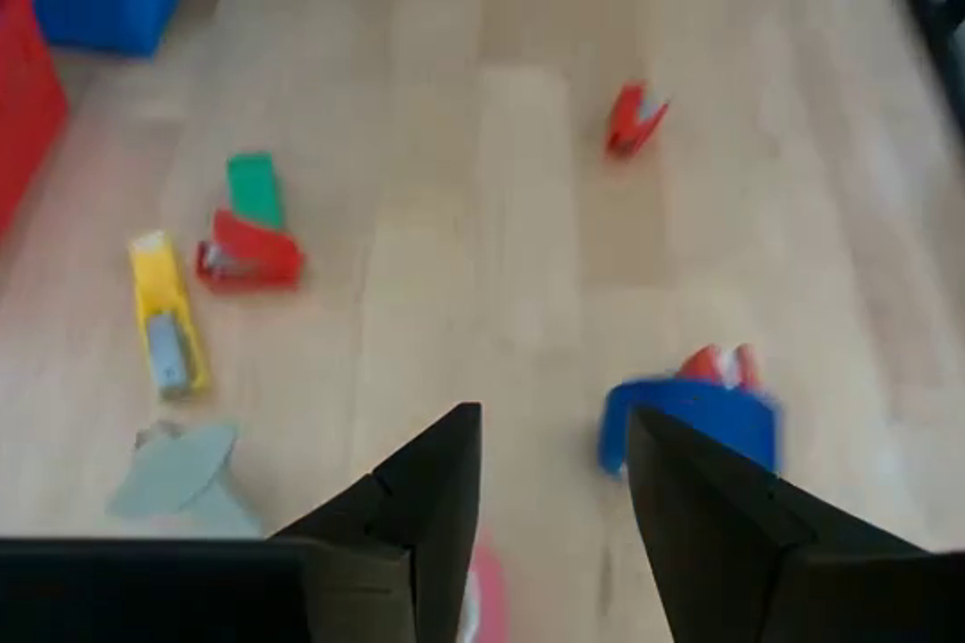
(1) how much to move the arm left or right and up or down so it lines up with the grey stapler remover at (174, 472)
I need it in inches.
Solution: 4.2 to the left, then 1.7 down
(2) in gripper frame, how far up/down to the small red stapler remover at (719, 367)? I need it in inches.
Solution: 1.7 down
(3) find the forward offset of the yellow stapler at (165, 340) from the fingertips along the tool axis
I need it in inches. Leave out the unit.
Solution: 4.2
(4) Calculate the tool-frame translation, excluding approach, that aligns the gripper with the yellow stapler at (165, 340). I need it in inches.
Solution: 5.4 to the left, then 1.0 down
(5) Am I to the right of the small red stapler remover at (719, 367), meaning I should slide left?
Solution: No.
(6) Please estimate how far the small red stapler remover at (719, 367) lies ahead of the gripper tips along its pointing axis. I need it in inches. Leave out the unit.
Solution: 5.1
